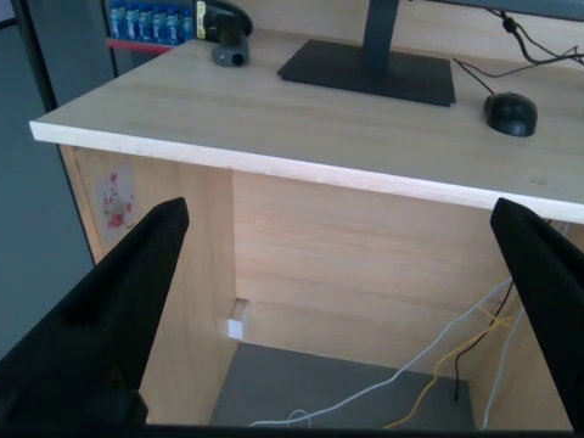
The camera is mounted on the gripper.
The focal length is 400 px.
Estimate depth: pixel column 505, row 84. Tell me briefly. 573 millimetres or so.
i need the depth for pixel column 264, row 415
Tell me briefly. Around 1062 millimetres.
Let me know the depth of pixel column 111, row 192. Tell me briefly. Close to 458 millimetres.
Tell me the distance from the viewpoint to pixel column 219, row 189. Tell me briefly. 822 millimetres, roughly.
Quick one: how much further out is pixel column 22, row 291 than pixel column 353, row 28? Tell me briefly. 766 millimetres more distance.
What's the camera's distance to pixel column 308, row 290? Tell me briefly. The depth is 1054 millimetres.
